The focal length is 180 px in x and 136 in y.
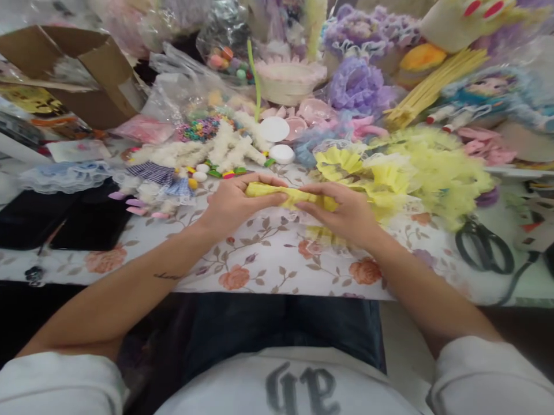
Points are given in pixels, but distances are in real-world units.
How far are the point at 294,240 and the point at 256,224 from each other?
0.068 meters

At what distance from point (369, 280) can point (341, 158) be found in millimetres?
254

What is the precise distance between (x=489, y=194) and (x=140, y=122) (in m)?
0.661

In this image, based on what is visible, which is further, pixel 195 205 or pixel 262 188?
pixel 195 205

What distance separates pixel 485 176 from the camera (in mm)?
280

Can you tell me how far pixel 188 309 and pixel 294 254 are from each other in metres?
0.376

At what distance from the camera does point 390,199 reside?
0.892 ft

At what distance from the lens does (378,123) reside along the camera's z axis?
0.349m

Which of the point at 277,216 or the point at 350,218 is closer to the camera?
the point at 350,218

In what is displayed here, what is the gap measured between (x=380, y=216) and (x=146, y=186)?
0.372 meters

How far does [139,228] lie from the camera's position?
277mm

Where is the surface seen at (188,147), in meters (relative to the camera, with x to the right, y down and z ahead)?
(-0.150, -0.137, 0.323)

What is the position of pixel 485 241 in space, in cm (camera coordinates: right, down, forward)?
(37.1, 8.0, 30.5)

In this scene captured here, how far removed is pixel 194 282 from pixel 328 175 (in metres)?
0.288

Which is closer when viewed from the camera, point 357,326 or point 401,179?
point 401,179

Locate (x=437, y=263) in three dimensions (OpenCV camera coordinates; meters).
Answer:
(0.263, 0.121, 0.284)

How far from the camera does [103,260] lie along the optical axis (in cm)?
25.6

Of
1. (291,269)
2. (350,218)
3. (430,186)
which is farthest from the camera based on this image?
(430,186)

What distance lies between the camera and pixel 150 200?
27.5 centimetres

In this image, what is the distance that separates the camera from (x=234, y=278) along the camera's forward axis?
25.0 cm

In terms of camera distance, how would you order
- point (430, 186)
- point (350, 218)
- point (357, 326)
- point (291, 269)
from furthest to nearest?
1. point (357, 326)
2. point (430, 186)
3. point (291, 269)
4. point (350, 218)

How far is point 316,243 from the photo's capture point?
273 millimetres

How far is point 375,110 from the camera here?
0.343 metres
